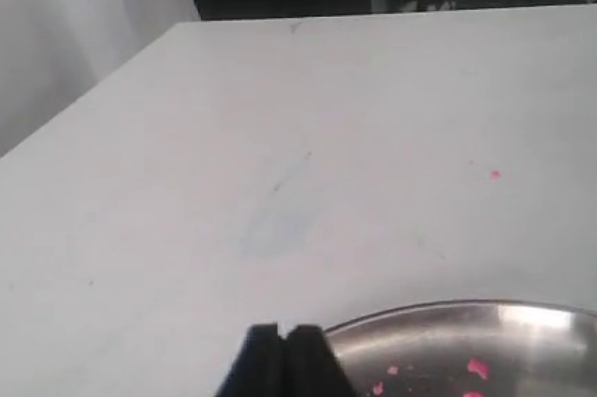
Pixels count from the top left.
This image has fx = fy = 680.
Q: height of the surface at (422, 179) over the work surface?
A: Approximately 0.0 in.
